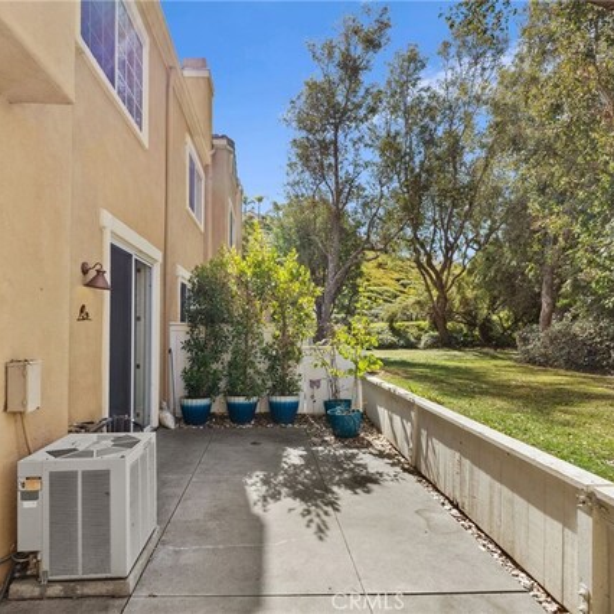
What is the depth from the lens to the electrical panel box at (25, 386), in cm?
306.1
